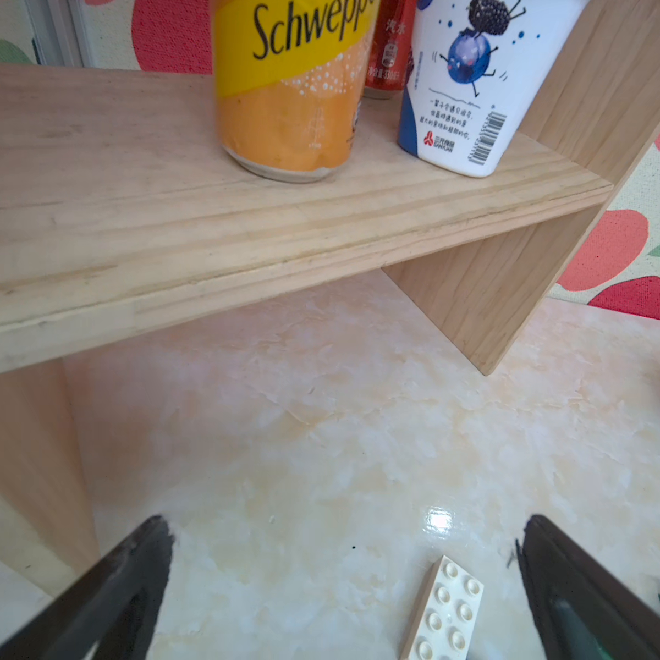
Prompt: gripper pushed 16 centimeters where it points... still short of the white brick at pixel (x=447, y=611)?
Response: no

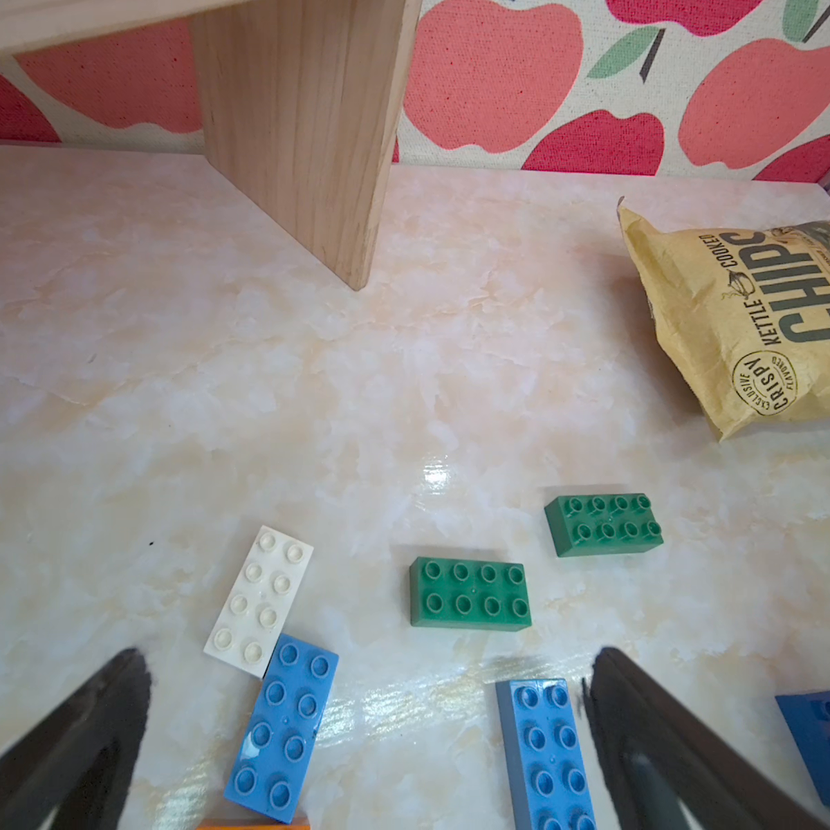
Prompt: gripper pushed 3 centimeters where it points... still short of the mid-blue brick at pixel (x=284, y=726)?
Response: yes

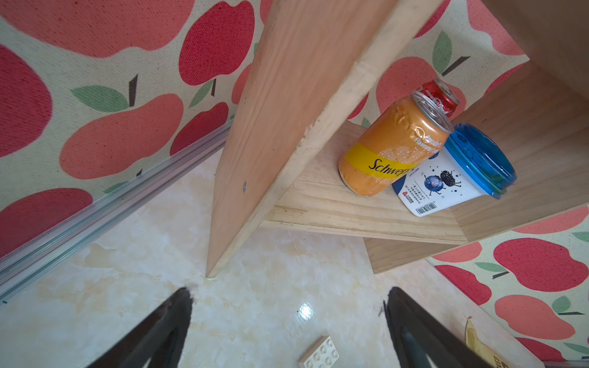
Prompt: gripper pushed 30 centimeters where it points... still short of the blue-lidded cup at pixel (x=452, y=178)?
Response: no

